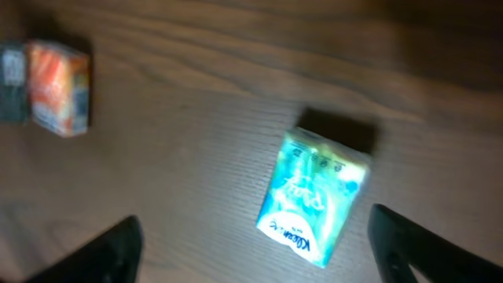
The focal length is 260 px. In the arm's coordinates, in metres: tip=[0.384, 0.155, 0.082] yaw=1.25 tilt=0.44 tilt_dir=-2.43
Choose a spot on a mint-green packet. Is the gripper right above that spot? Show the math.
Mint-green packet: pixel (322, 168)
Spot straight below the gripper: (289, 179)
Offset right in the image ≈ 0.019 m
Offset up in the image ≈ 0.010 m
Image right, in the arm's axes = (cos(yaw), sin(yaw)) = (cos(1.25), sin(1.25)) = (0.315, 0.949)
Image up, in the arm's axes = (-sin(yaw), cos(yaw)) = (-0.949, 0.315)
Move = offset right × image right + offset up × image up = 0.019 × (0.315, 0.949) + 0.010 × (-0.949, 0.315) = (-0.004, 0.021) m
New position = tip + move = (0.384, 0.155) + (-0.004, 0.021) = (0.380, 0.176) m
Length of the move = √((-0.004)² + 0.021²) = 0.021 m
Lined up (within 0.02 m)? 0.021 ≥ 0.02, so no
